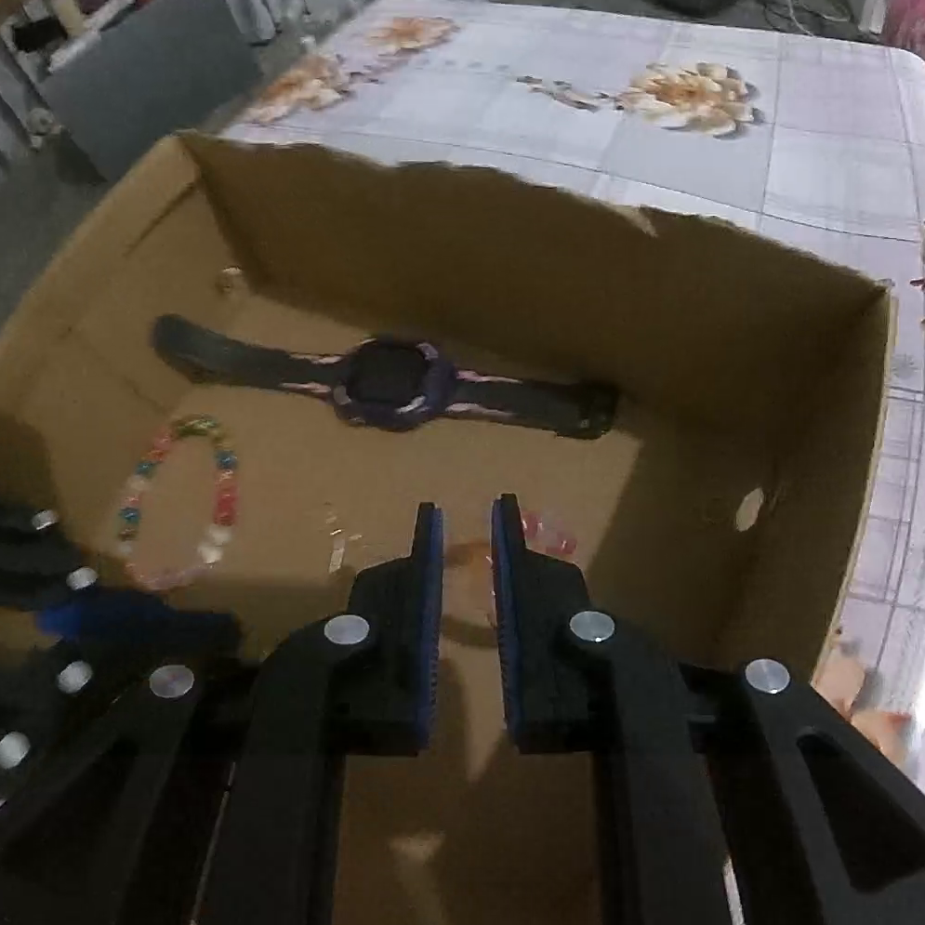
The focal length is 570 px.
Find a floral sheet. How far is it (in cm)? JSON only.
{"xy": [701, 120], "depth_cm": 33.0}
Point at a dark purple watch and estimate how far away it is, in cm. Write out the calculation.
Pixel: (389, 385)
Edges: (378, 427), (388, 338)
Apparent span = √((388 − 378)² + (427 − 338)²) = 90 px
Actual span ≈ 4.2 cm
Distance from the camera = focal length × actual span / apparent span = 570 × 4.2 / 90 = 26.6 cm
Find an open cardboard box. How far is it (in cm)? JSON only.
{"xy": [515, 269], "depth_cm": 19.8}
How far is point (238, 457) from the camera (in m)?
0.264
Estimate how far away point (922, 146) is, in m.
0.260
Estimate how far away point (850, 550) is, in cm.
9.2
